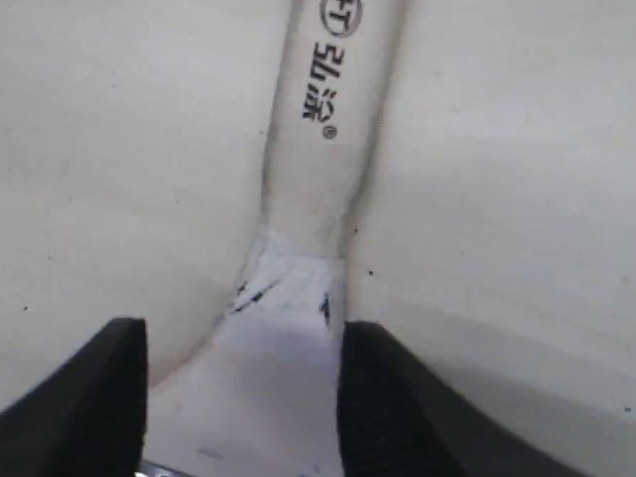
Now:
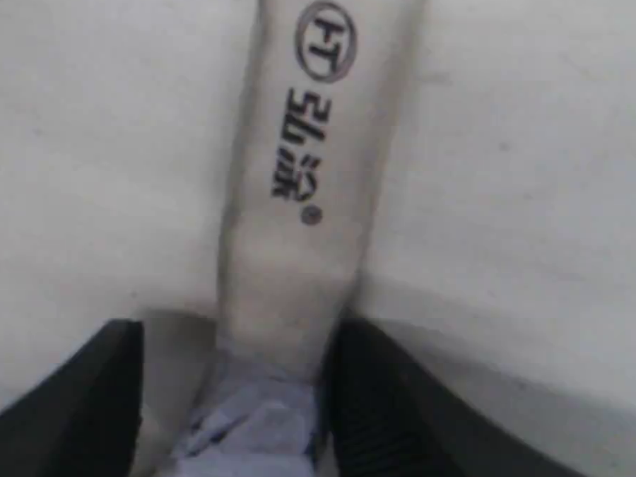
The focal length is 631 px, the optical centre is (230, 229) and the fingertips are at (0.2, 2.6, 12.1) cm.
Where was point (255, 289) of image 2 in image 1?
[288, 186]
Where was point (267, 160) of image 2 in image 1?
[299, 92]
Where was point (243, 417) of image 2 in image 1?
[275, 282]
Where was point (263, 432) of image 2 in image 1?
[290, 294]
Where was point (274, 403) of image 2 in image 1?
[298, 272]
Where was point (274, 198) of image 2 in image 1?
[303, 119]
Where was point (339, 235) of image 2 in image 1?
[348, 146]
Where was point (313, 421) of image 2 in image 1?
[326, 286]
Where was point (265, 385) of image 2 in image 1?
[292, 258]
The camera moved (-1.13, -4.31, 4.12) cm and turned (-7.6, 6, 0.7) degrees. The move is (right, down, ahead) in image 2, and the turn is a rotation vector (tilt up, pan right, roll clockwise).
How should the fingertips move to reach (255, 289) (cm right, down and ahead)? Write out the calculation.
Match in image 1: (288, 186)
Lens distortion: small
With the camera's turn undone = (288, 186) rotated by (7.6, -6, -0.7) degrees = (221, 101)
Parallax in y = 101 - 289 = -188 px
Pixels from centre = 101 - 229 = -128 px
Depth = (focal length * move down - pixels from centre * move ahead) / parallax = (631 * (-4.31) - (-128) * 4.12) / (-188) = (-2719.61 - (-527.36)) / (-188) = -2192.25 / (-188) = 11.7 cm
Right of the camera = (x - centre x) * depth / focal length = (255 - 230) * 11.7 / 631 = 0.5 cm
Down from the camera = (y - centre y) * depth / focal length = (289 - 229) * 11.7 / 631 = 1.1 cm
From the fingertips = (right, down, depth) - fingertips = (0.5, 1.1, 11.7) - (0.2, 2.6, 12.1) = (0.3, -1.5, -0.4) cm
Is that point where the fingertips would close? maybe
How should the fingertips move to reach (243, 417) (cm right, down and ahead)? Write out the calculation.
Match in image 1: (275, 282)
Lens distortion: small
With the camera's turn undone = (275, 282) rotated by (7.6, -6, -0.7) degrees = (209, 198)
Parallax in y = 198 - 417 = -219 px
Pixels from centre = 198 - 229 = -31 px
Depth = (focal length * move down - pixels from centre * move ahead) / parallax = (631 * (-4.31) - (-31) * 4.12) / (-219) = (-2719.61 - (-127.72)) / (-219) = -2591.89 / (-219) = 11.8 cm
Right of the camera = (x - centre x) * depth / focal length = (243 - 230) * 11.8 / 631 = 0.2 cm
Down from the camera = (y - centre y) * depth / focal length = (417 - 229) * 11.8 / 631 = 3.5 cm
From the fingertips = (right, down, depth) - fingertips = (0.2, 3.5, 11.8) - (0.2, 2.6, 12.1) = (0.0, 0.9, -0.3) cm
Is that point where the fingertips would close? yes
